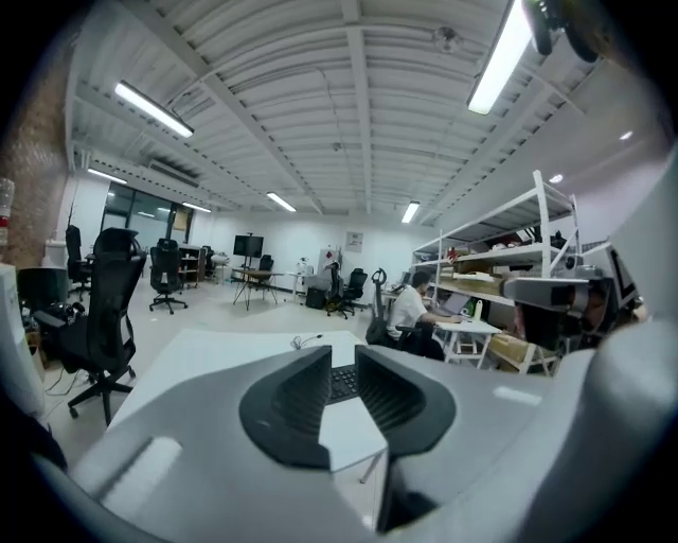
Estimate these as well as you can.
Prompt: Straight-line distance, the spot at pixel column 291, row 262 to the tabletop located at column 213, row 355? Measure in m. Answer in JSON.
Response: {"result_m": 4.49}

Prompt: Please report the distance between the lens and the tabletop located at column 213, row 355. Measure in m. Answer in JSON.
Response: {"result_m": 0.41}

Prompt: What's the camera depth reading for the keyboard located at column 341, row 381? Measure in m. Answer in JSON.
Response: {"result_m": 0.42}

Prompt: So how far is the keyboard located at column 341, row 381 from the spot at pixel column 323, row 249? Measure in m. Answer in JSON.
Response: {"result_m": 3.92}

Prompt: Out of the spot at pixel column 323, row 249 and the spot at pixel column 378, row 198, which is closer in? Answer in JSON.
Response: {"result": "spot at pixel column 378, row 198"}

Prompt: in the picture how much farther away the spot at pixel column 291, row 262 is than the spot at pixel column 435, row 313
Measure in m. Answer in JSON.
Response: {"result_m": 3.31}

Prompt: Which is nearer in depth, the spot at pixel column 379, row 200 or the spot at pixel column 391, row 333? Answer in JSON.
Response: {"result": "spot at pixel column 391, row 333"}

